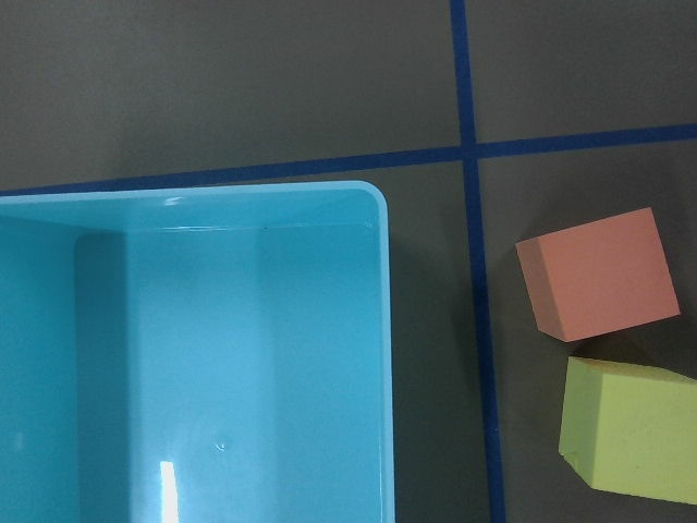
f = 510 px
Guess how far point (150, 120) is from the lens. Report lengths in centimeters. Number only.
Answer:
37.0
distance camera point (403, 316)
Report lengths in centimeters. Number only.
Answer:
34.9
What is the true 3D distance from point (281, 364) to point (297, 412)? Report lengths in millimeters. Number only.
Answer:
35
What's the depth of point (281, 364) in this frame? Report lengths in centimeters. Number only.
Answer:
35.5
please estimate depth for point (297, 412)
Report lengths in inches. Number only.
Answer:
13.9
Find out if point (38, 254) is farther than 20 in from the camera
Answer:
no
